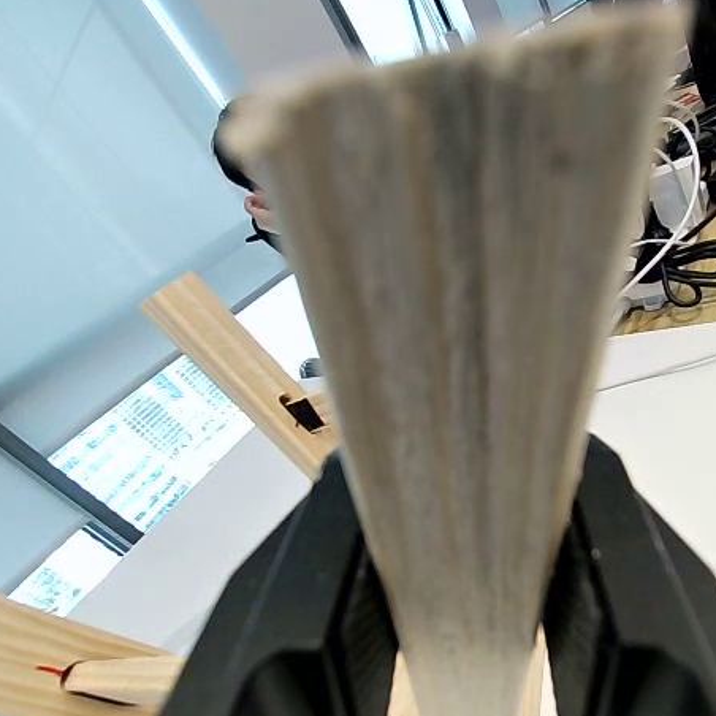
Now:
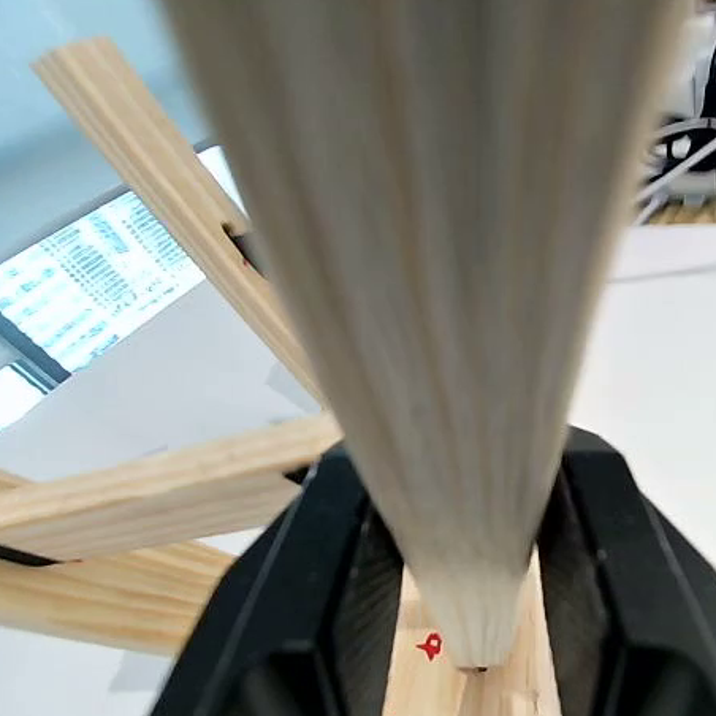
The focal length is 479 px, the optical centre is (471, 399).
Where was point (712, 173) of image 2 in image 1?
[658, 283]
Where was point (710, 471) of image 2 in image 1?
hidden
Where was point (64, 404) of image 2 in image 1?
[138, 565]
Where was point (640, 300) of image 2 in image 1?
[614, 406]
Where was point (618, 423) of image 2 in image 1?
hidden
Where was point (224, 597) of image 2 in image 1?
on the gripper
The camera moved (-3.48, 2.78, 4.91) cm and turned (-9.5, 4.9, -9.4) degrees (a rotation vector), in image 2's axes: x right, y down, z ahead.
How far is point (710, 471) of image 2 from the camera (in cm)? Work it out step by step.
Match in image 1: hidden, so can't triangulate
Depth by eye ≈ 22.9 cm
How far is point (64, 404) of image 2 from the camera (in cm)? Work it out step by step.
Match in image 1: (138, 565)
Lens distortion: small
Corrected for the turn = (138, 565) rotated by (9.5, -4.9, 9.4) degrees = (69, 428)
Shift in y = 428 − 404 = 24 px
Pixels from centre = 428 − 399 = 29 px
Depth = (focal length × move down − pixels from centre × move ahead) ÷ shift = (479 × 2.78 − 29 × 4.91) ÷ 24 = (1331.62 − 142.39) ÷ 24 = 1189.23 ÷ 24 = 49.6 cm
